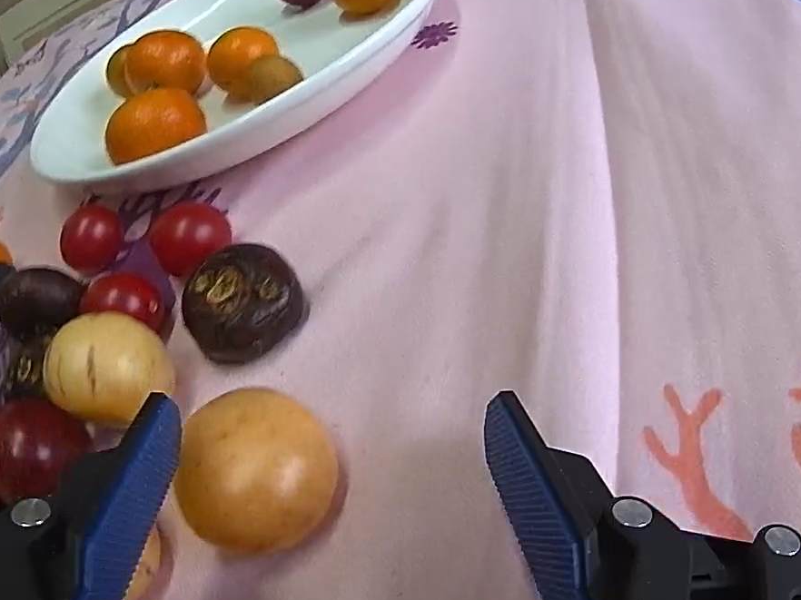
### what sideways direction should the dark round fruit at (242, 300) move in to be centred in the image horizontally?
Right.

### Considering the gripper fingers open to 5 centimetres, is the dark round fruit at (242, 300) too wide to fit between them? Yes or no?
No.

